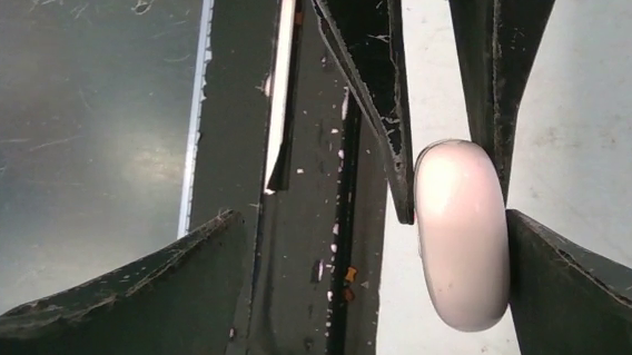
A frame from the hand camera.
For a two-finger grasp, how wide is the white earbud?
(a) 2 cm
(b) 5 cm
a

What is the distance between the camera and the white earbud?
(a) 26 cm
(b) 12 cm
b

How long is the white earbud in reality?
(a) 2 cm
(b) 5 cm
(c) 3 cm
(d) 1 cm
b

